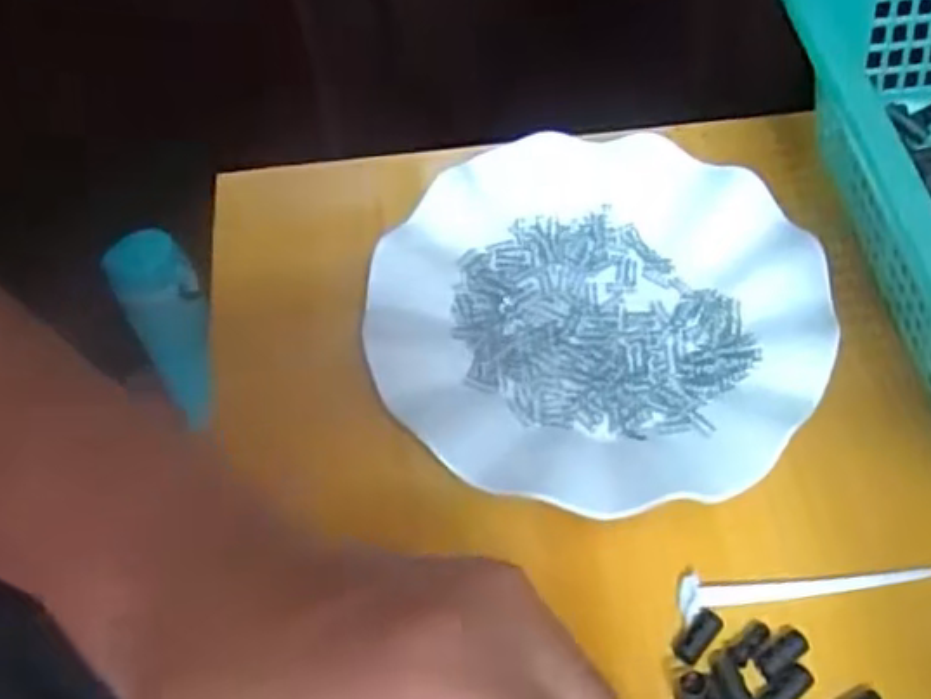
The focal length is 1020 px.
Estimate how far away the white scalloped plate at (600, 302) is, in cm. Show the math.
Edge pixels: (361, 326), (839, 326)
Actual size ≈ 19.7 cm
Apparent size = 839 − 361 = 478 px
Depth = focal length × actual size ÷ apparent size = 1020 × 19.7 ÷ 478 = 42.0 cm
